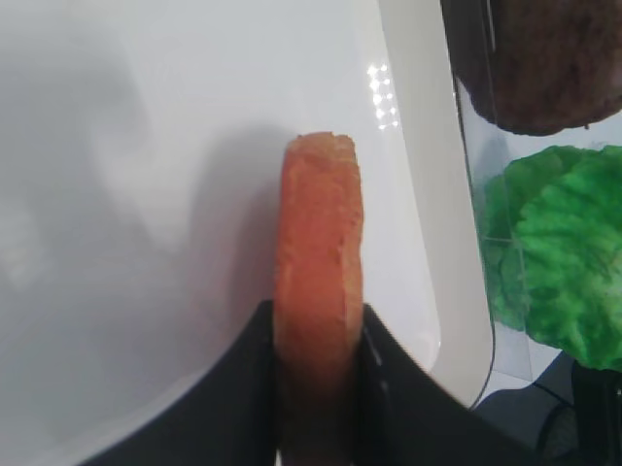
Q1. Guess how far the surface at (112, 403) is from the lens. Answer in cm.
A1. about 14.2 cm

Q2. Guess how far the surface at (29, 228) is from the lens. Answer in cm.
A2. about 12.4 cm

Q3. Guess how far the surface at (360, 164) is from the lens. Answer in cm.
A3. about 19.0 cm

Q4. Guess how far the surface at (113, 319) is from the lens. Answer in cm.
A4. about 13.9 cm

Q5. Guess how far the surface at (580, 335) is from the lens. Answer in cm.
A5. about 24.7 cm

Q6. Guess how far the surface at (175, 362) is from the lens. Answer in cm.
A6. about 15.2 cm

